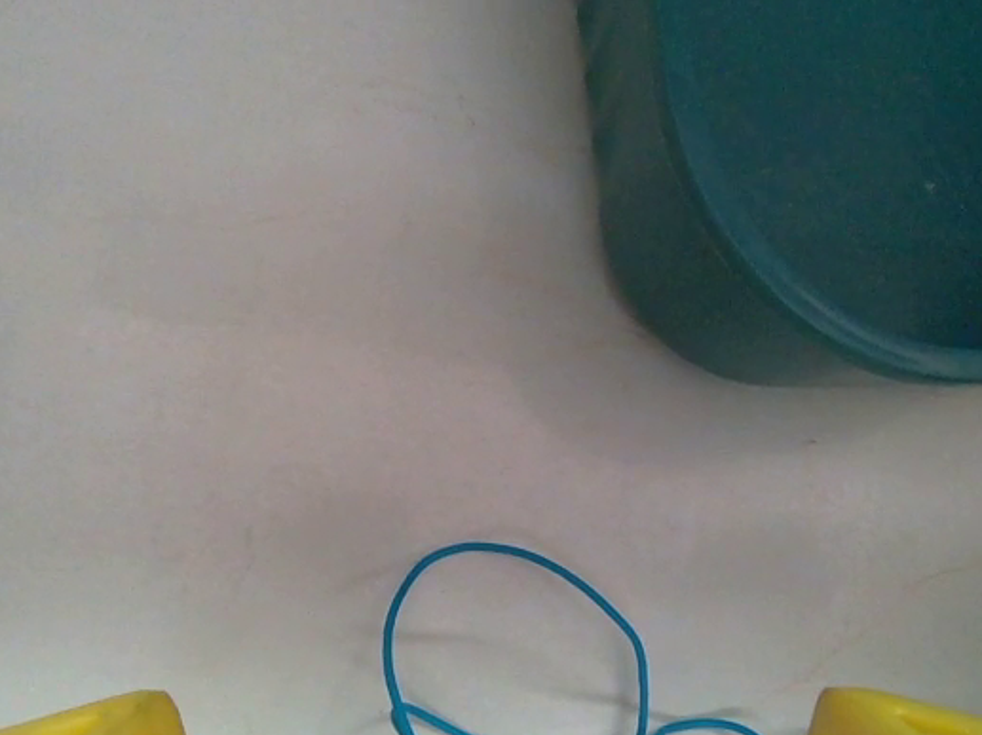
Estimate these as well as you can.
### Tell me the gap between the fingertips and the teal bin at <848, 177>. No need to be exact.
17 centimetres

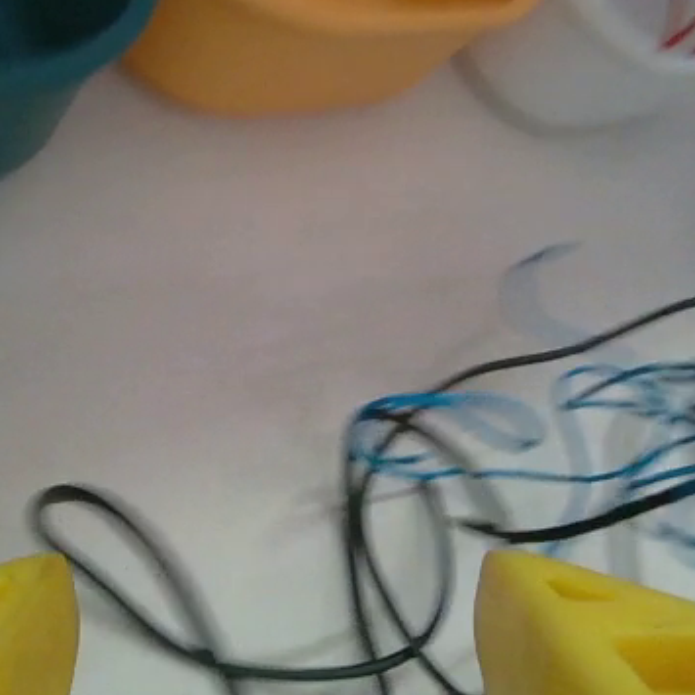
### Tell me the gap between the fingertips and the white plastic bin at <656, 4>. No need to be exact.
42 centimetres

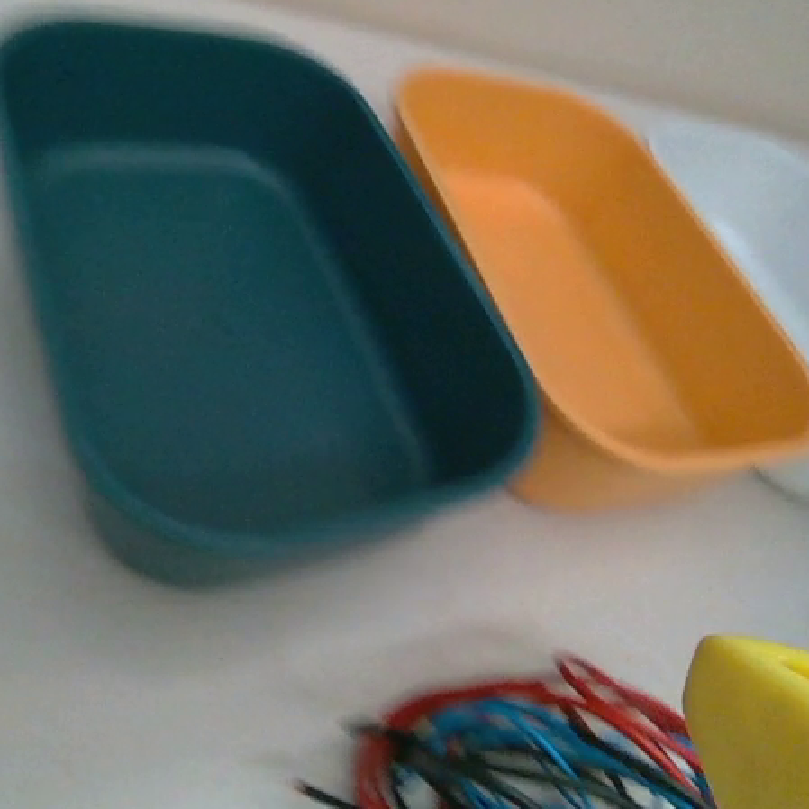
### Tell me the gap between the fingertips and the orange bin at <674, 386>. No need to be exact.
34 centimetres

